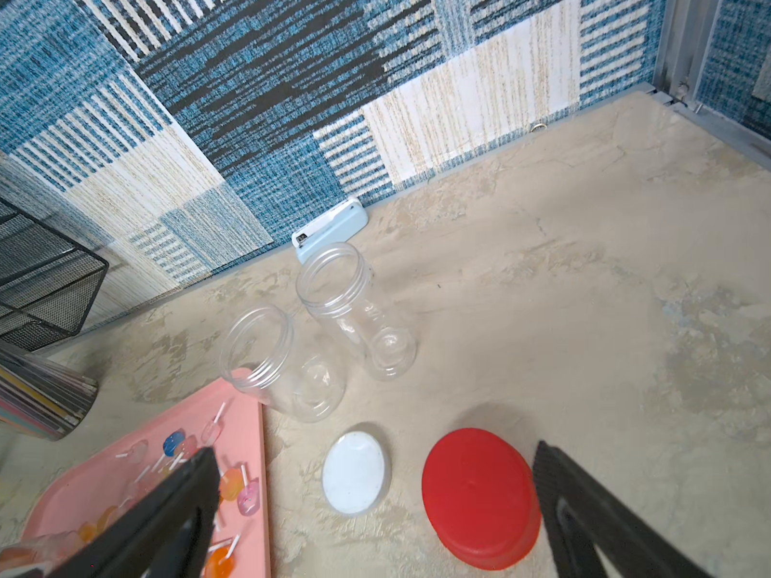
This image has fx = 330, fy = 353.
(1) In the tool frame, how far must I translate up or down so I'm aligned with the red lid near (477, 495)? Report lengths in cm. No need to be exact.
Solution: down: 10 cm
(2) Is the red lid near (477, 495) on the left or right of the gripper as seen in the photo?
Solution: right
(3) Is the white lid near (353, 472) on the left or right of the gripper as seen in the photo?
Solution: left
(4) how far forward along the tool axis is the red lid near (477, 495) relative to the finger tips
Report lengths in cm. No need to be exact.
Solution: 6 cm
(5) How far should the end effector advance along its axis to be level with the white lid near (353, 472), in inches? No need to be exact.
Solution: 4 in
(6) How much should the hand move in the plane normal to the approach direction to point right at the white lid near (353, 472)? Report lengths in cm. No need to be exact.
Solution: left: 2 cm and down: 15 cm
